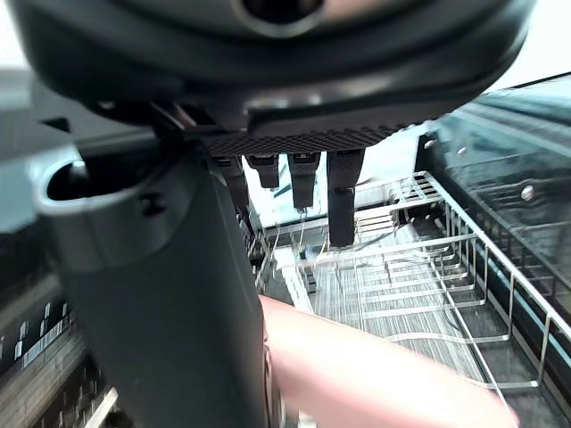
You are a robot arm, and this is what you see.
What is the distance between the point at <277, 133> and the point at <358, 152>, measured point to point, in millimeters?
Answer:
58
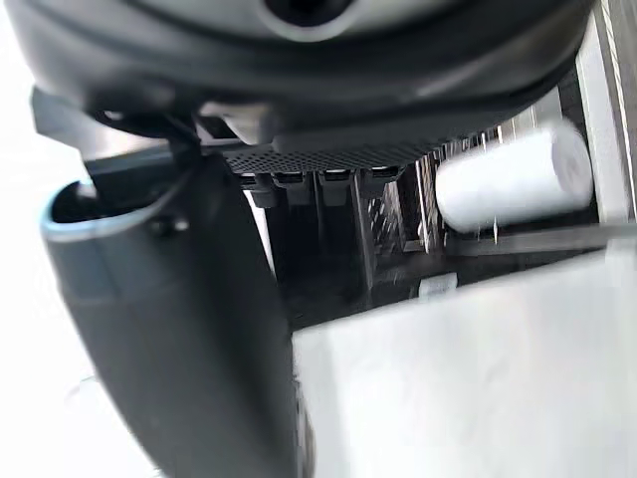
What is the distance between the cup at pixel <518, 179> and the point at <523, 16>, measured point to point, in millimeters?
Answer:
271
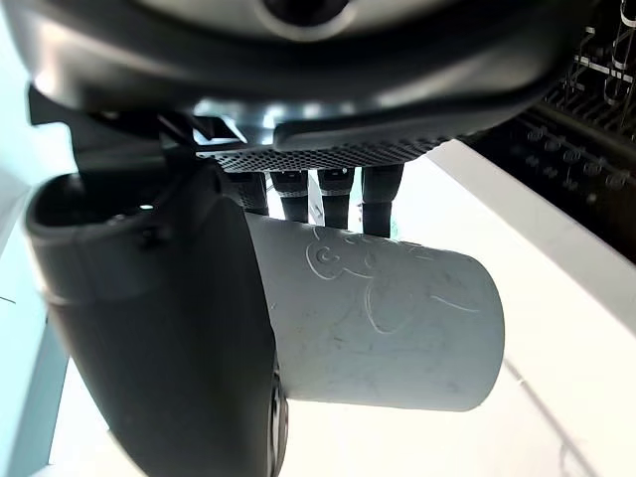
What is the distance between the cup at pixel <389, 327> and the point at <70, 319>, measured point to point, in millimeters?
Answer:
76
